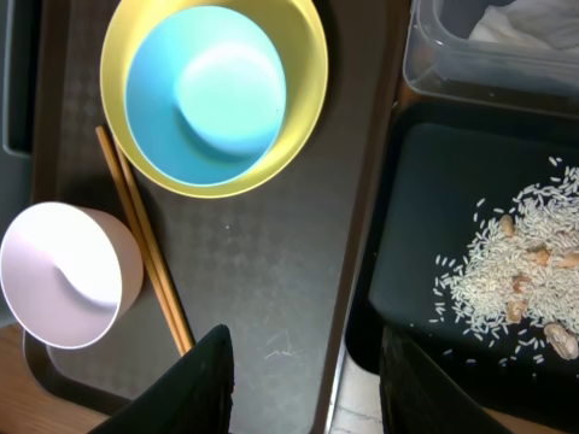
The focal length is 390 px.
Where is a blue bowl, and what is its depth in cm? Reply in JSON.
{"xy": [206, 83], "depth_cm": 30.9}
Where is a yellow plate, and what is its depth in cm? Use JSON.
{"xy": [287, 19], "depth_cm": 28.9}
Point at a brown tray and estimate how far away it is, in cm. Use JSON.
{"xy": [252, 246], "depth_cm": 31.9}
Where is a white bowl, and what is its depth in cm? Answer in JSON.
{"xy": [70, 257], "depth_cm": 35.9}
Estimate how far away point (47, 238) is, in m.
0.342
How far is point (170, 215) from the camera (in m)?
0.333
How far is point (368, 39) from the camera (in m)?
0.281
